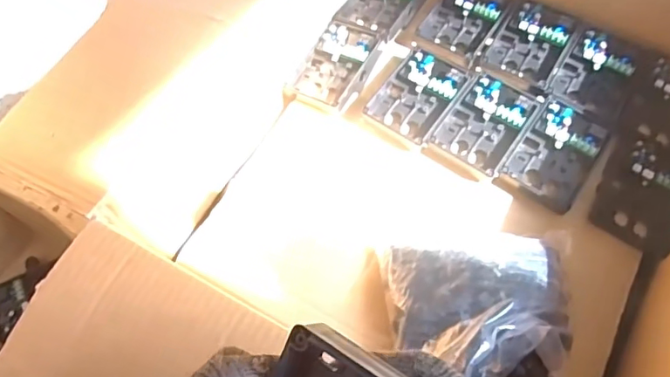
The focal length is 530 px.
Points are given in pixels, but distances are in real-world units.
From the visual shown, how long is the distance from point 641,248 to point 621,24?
0.30 m

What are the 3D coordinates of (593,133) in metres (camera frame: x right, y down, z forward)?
(0.297, -0.064, 0.605)

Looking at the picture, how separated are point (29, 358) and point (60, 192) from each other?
142 millimetres

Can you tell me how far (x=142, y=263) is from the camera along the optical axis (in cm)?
41.3

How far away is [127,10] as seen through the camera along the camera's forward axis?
605 millimetres

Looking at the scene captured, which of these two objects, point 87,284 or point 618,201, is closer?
point 87,284

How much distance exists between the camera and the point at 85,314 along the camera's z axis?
401 millimetres

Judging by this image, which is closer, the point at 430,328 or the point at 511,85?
the point at 430,328

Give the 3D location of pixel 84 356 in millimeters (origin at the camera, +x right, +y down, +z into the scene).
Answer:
(-192, 128, 402)

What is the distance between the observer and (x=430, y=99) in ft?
2.12

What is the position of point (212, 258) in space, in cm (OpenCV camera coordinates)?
(-14.2, 8.1, 60.9)

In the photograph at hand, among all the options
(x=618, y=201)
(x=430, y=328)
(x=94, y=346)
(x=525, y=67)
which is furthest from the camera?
(x=525, y=67)

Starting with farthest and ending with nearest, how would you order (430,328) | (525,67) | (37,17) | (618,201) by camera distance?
(37,17) → (525,67) → (618,201) → (430,328)

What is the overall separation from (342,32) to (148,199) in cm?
32.8

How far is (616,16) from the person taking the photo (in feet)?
2.25

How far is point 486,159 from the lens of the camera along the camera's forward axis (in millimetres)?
618

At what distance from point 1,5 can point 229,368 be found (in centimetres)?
98.8

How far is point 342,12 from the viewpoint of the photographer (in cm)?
71.2

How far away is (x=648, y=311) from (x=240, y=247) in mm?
441

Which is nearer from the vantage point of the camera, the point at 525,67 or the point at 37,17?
the point at 525,67

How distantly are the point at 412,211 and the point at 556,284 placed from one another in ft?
0.56

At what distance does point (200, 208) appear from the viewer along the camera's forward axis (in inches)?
24.15

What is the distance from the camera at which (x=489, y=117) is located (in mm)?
625
